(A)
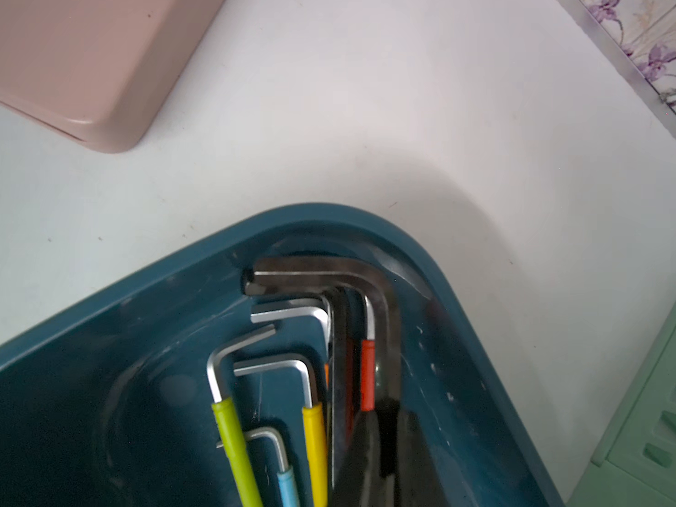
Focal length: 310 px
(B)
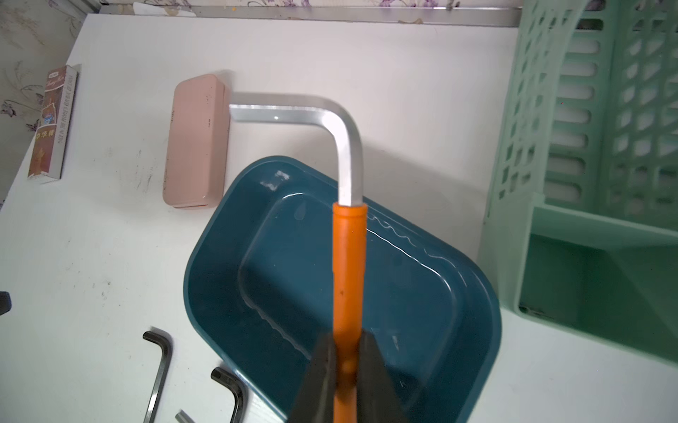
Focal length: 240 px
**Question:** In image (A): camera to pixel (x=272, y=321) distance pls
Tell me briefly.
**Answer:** That's 16 cm.

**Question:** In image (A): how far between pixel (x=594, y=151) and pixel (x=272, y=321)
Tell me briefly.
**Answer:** The distance is about 23 cm.

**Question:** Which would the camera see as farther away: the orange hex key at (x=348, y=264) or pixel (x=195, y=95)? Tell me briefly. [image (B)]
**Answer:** pixel (x=195, y=95)

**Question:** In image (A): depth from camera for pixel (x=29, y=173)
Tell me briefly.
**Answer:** 16 cm.

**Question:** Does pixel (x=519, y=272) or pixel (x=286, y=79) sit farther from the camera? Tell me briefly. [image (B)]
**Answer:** Pixel (x=286, y=79), I'd say.

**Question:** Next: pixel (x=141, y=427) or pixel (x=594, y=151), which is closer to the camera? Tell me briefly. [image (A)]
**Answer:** Pixel (x=141, y=427).

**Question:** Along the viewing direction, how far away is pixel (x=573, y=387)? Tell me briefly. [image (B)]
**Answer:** Pixel (x=573, y=387) sits about 19 cm away.

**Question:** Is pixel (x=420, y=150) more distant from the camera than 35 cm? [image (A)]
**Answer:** no

